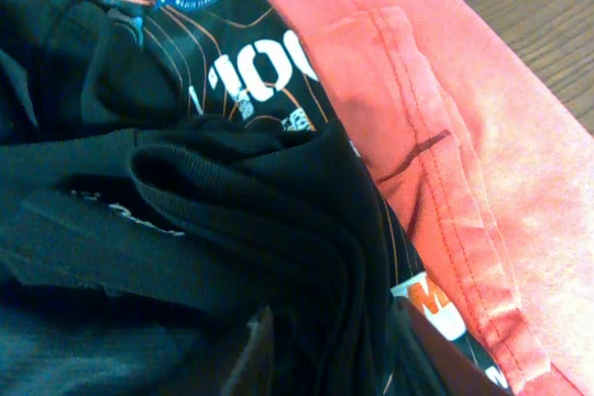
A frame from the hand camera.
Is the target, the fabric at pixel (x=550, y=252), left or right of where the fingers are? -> right
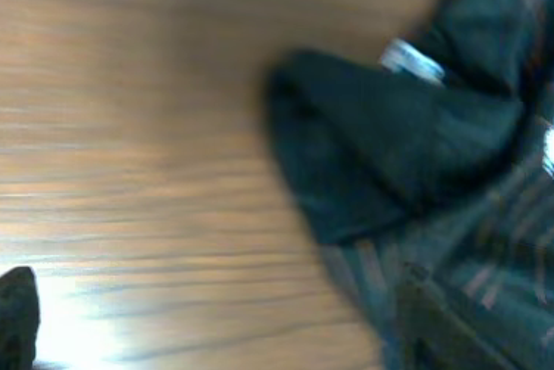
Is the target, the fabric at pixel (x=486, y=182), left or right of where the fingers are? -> right
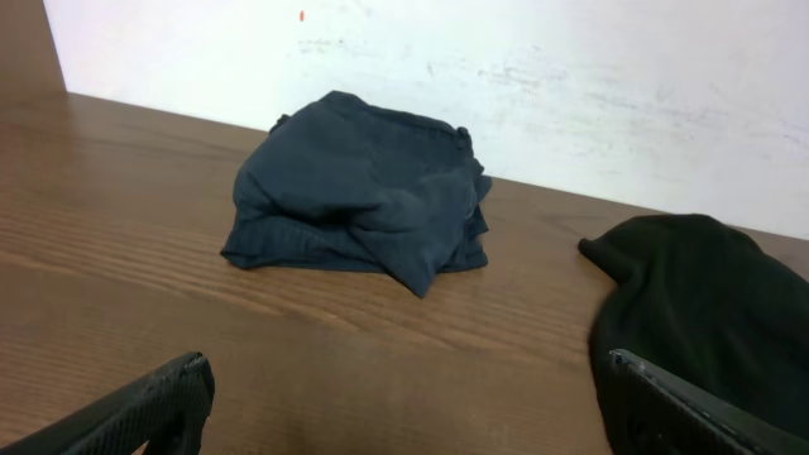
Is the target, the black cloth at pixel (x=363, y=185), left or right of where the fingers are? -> left
